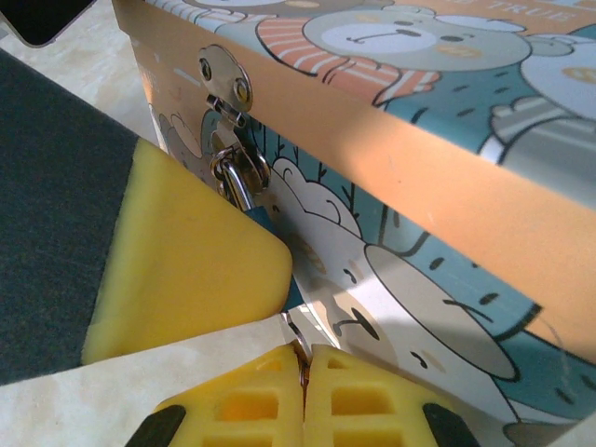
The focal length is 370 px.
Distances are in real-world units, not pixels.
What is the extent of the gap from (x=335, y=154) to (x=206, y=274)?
0.031 metres

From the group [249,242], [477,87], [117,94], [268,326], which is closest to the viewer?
[477,87]

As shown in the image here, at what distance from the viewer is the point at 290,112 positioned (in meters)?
0.066

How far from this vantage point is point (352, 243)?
0.232ft

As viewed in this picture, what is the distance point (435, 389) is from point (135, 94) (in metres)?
0.318

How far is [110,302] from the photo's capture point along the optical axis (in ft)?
0.178

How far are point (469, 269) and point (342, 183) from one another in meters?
0.026

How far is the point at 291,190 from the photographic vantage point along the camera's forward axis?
0.082 meters

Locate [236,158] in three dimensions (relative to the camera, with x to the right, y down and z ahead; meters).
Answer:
(-0.016, -0.018, 0.093)

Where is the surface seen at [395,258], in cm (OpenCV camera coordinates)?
(1.6, 0.5, 6.2)

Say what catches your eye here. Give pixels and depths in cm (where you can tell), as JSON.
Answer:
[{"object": "padlock", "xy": [238, 182], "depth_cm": 9.1}, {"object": "key", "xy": [296, 328]}]

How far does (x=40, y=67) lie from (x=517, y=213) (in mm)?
501

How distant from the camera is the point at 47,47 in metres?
0.426

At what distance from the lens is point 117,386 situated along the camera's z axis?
0.513 ft

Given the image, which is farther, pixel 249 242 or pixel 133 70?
pixel 133 70

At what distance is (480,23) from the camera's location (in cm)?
7.5

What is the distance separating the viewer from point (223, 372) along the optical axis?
0.148 metres

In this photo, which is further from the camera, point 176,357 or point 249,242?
point 176,357
